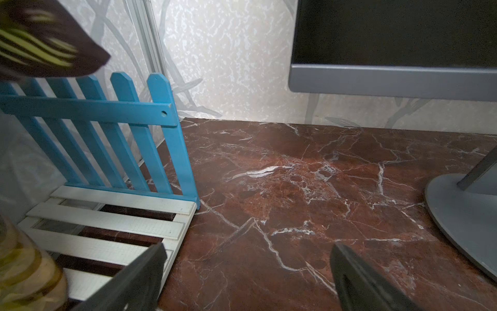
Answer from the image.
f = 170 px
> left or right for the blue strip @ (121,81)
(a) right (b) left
b
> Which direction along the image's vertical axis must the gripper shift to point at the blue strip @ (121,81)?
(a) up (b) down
a
